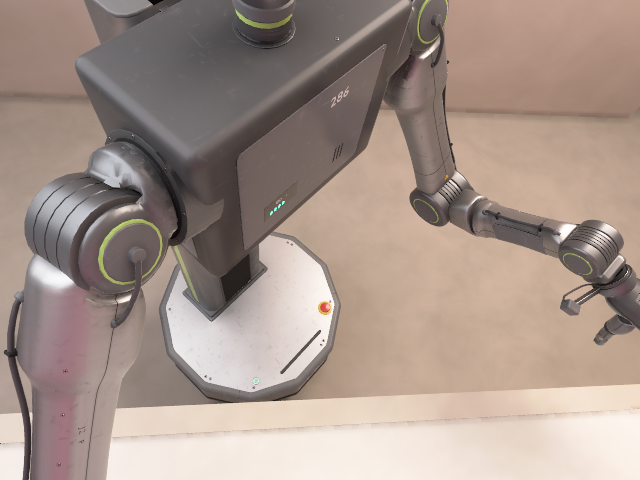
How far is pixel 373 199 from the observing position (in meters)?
2.021

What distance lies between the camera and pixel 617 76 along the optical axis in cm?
215.8

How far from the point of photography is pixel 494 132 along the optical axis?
7.496 ft

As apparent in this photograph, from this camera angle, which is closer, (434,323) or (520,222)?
(520,222)

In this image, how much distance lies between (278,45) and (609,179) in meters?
2.292

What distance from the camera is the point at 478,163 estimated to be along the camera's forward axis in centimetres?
218.2

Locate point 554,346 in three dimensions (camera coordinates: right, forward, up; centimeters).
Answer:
(94.0, 180.4, -42.7)

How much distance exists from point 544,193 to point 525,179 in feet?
0.356

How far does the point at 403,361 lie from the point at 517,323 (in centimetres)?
51.6

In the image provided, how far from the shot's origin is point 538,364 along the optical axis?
1763 mm

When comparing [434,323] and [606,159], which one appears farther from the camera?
[606,159]

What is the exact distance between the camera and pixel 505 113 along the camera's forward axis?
2.349 meters

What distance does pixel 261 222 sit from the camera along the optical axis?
2.070 ft

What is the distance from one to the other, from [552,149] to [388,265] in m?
1.125

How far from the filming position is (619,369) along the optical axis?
1791 millimetres

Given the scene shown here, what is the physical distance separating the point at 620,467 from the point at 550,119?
6.305ft

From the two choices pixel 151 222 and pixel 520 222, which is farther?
pixel 520 222

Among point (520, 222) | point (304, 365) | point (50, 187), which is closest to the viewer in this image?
point (50, 187)

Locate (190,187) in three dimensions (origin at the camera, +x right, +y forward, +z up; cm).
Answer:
(-12.9, 44.7, 5.2)

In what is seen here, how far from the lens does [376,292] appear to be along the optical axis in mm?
1822

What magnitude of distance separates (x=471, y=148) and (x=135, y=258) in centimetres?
207.0

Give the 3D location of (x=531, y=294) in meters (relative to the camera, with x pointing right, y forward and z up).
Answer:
(0.891, 1.897, -0.230)

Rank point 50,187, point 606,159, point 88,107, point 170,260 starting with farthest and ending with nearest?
point 606,159, point 88,107, point 170,260, point 50,187
